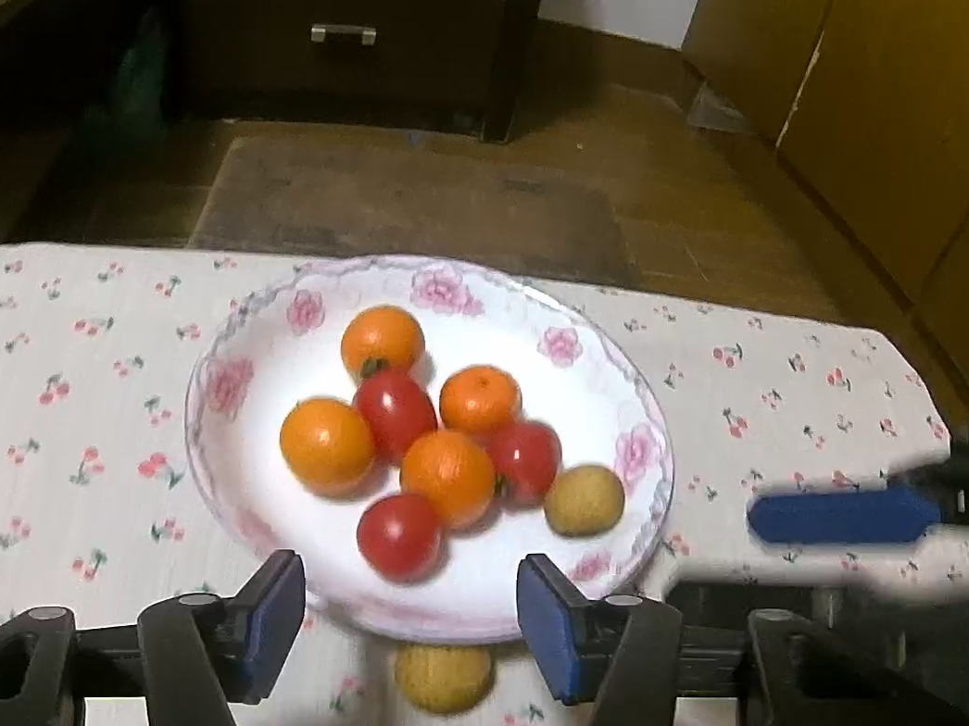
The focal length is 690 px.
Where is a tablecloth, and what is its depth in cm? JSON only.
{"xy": [1, 434], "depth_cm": 25.2}
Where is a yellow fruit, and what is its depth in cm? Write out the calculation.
Location: (443, 677)
Opposite edges: (394, 680), (493, 682)
Apparent span = √((493 - 394)² + (682 - 680)²) = 99 px
Physical span ≈ 3.1 cm
Distance = focal length · physical span / apparent span = 690 · 3.1 / 99 = 21.6 cm
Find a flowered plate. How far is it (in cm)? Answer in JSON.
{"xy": [640, 453], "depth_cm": 26.5}
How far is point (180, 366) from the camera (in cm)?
29.3
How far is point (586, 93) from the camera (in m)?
1.275
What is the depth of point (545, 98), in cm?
120.6
